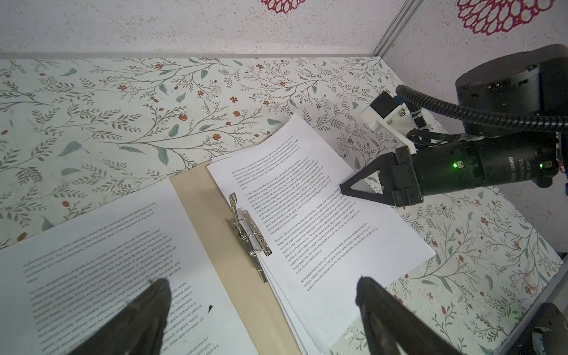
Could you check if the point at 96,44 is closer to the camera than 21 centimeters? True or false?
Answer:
false
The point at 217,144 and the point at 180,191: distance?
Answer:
around 10.9 centimeters
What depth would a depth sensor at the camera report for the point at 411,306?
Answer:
around 31.5 centimeters
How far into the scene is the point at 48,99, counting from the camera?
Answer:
around 33.4 centimeters
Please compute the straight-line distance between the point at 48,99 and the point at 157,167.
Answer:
around 22.0 centimeters
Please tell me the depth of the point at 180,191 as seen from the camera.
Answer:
around 30.9 centimeters
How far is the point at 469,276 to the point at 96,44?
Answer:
around 85.9 centimeters
